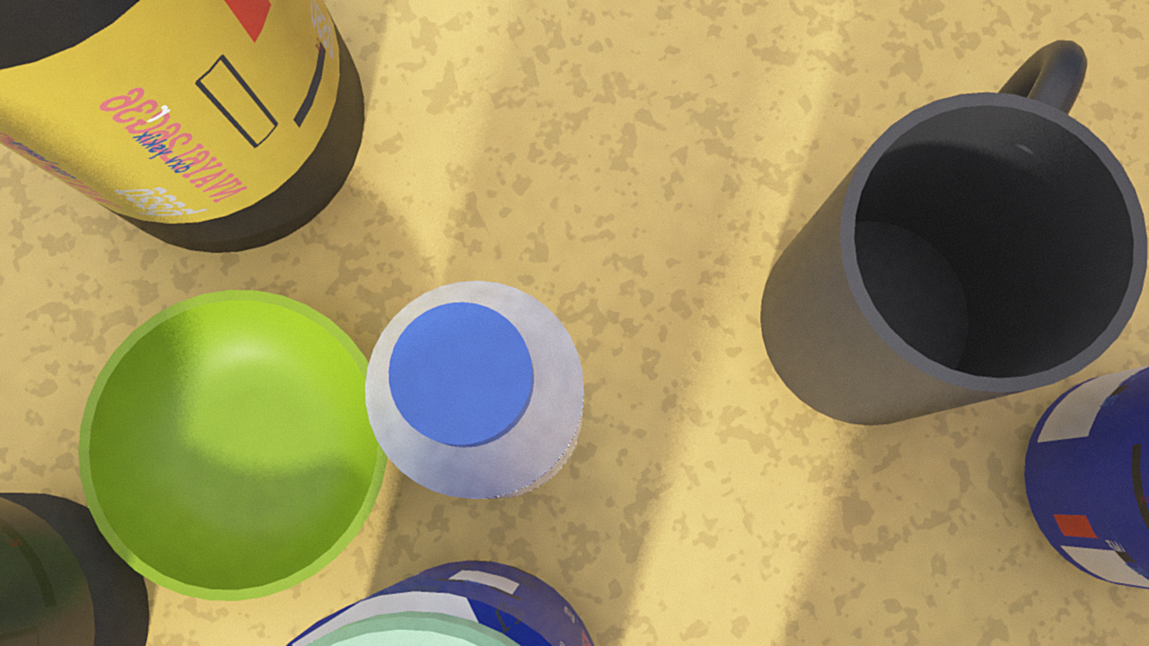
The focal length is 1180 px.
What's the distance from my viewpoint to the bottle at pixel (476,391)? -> about 9.6 inches
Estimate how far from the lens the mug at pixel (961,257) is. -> about 13.7 inches
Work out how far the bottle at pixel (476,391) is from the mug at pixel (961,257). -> about 6.8 inches
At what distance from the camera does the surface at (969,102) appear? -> about 10.0 inches
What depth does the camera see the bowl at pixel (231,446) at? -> about 13.8 inches
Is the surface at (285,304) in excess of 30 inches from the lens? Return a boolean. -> false
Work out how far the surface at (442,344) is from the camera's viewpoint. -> about 9.7 inches
